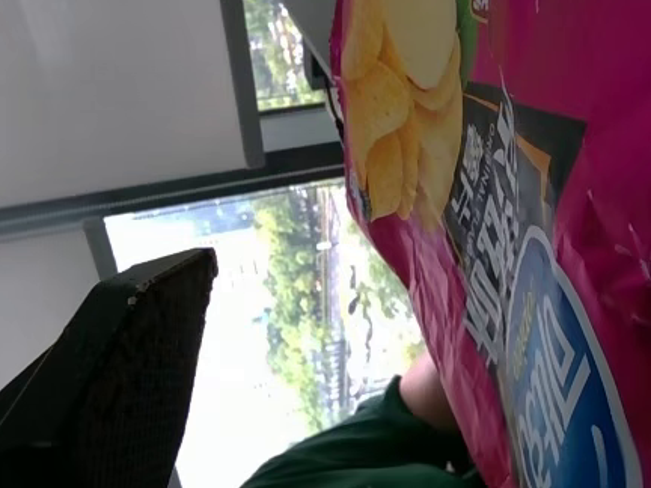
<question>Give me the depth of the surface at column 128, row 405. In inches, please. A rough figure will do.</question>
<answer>It's roughly 3 inches from the lens.</answer>
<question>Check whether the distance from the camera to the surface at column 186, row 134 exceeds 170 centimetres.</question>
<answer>no</answer>
